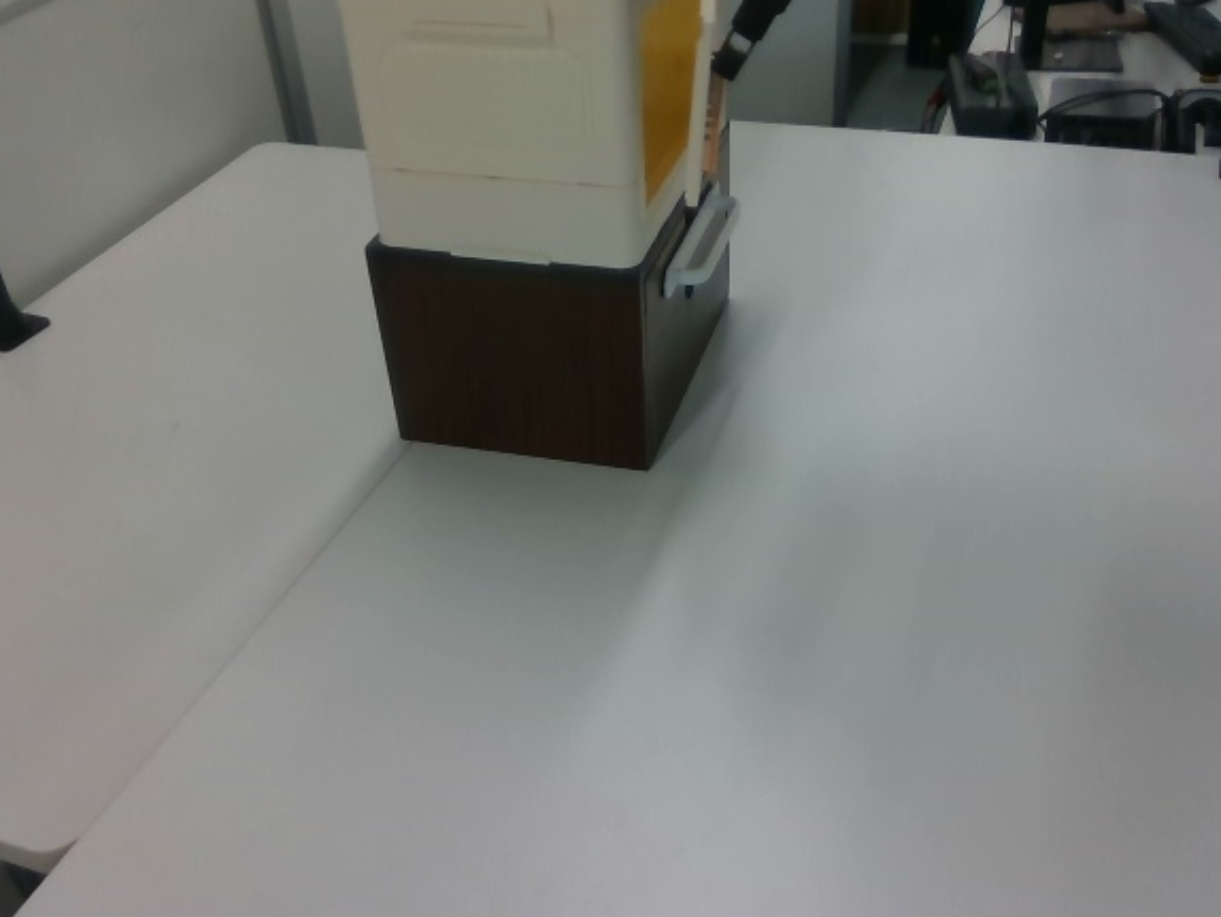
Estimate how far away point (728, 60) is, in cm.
102.3
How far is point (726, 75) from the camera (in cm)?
103.5
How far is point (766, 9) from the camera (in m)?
0.962
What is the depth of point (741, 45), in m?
1.014
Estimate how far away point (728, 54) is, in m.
1.019
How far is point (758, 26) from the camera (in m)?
0.987
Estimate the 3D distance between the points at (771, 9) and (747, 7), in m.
0.019
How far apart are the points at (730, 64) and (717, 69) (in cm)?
1.4
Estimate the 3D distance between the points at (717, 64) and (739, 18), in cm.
5.1
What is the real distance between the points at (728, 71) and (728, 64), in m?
0.005
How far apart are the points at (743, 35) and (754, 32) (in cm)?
2.0
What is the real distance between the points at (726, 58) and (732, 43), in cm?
1.3
